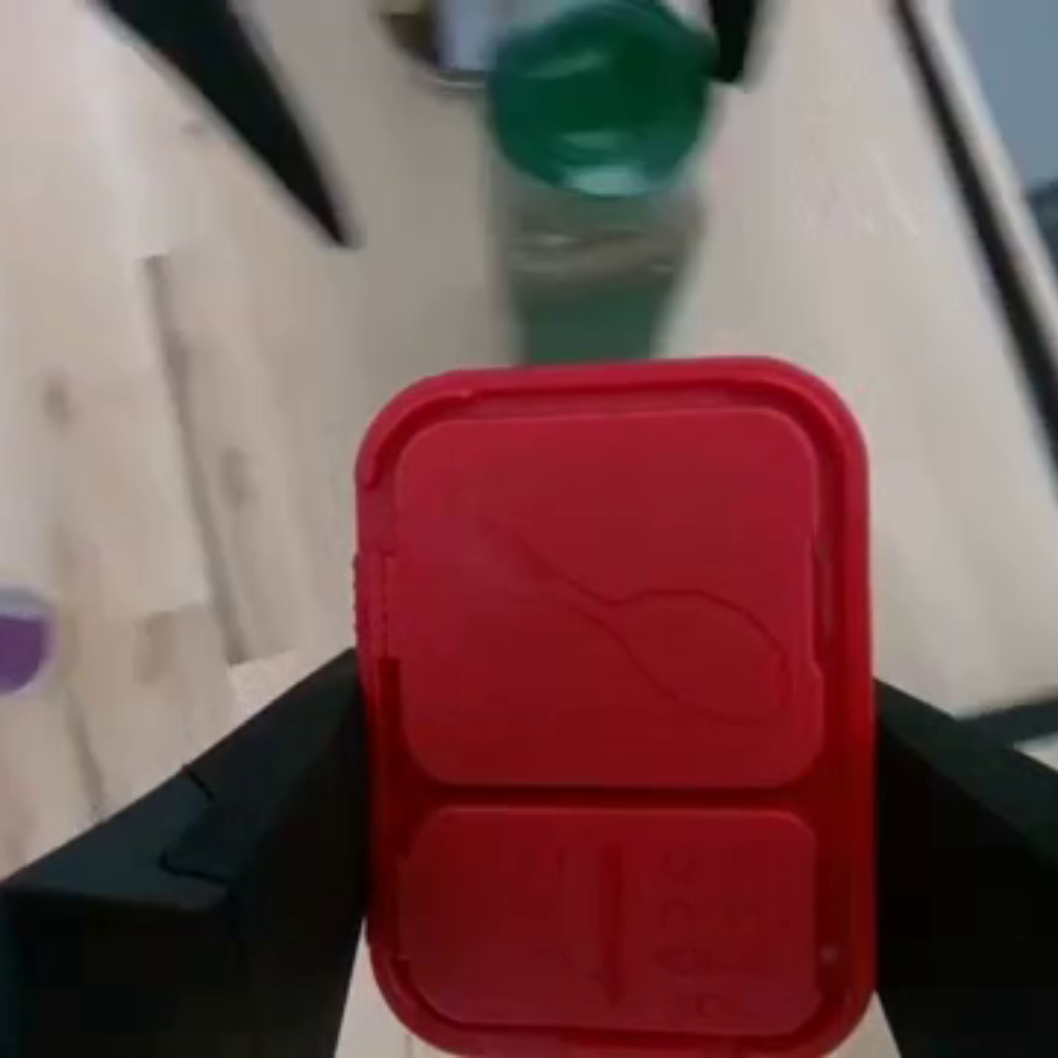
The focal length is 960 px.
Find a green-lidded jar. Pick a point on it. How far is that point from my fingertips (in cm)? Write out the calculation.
Where the fingertips would meet: pixel (603, 702), depth ≈ 10.9 cm
Green-lidded jar: pixel (603, 60), depth ≈ 17.6 cm
Ahead = object depth - fingertip depth = 17.6 - 10.9 = 6.7 cm
Right of the fingertips ≈ 0.7 cm
Down from the fingertips ≈ -10.7 cm
Distance = √(ahead² + right² + down²) = √(6.7² + 0.7² + (-10.7)²) = 12.6 cm
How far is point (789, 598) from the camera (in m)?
0.083
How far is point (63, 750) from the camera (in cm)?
40.8
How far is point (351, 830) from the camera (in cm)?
8.4
